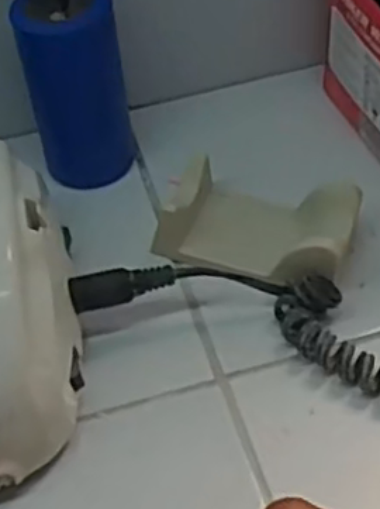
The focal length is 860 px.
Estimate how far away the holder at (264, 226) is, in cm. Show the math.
Edges: (161, 209), (351, 244)
Real size ≈ 9.2 cm
Size in the image = √((351 − 161)² + (244 − 209)²) = 193 px
Depth = focal length × real size ÷ size in the image = 860 × 9.2 ÷ 193 = 41.0 cm
